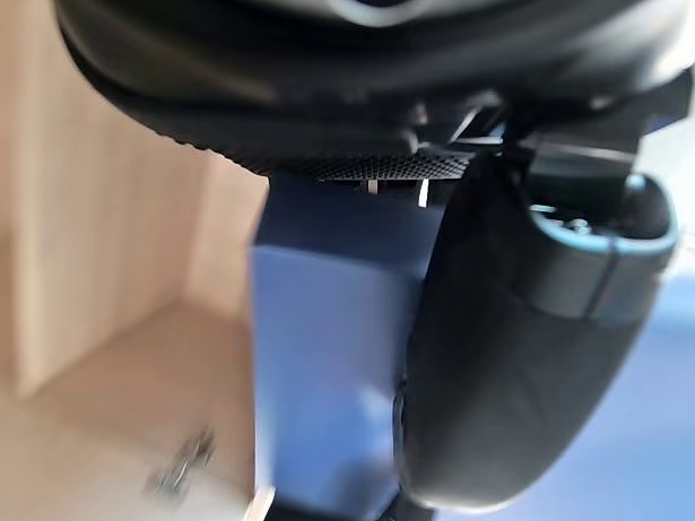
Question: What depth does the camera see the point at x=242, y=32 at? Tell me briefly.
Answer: It's 4.4 centimetres away.

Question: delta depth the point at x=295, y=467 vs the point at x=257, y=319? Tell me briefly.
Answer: 3.0 centimetres farther.

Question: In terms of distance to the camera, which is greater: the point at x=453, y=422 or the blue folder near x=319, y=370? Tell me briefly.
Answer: The more distant is the blue folder near x=319, y=370.

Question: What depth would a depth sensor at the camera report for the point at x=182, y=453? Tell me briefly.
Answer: Close to 53.3 centimetres.

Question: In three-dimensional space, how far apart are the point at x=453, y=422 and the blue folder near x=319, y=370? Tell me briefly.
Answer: Best guess: 4.1 centimetres.

